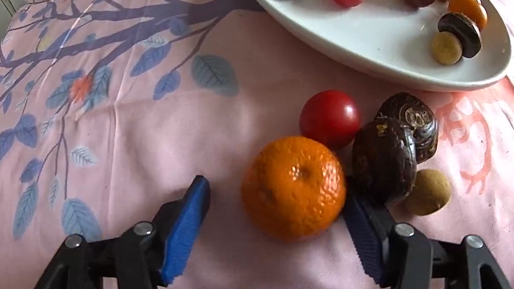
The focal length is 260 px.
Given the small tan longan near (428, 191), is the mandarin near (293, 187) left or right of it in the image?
Left.
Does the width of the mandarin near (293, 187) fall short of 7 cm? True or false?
True.
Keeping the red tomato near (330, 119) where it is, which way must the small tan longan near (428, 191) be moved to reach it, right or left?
Left.
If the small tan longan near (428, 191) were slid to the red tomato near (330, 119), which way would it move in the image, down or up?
Up.
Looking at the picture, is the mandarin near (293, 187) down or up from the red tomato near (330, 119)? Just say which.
Down.
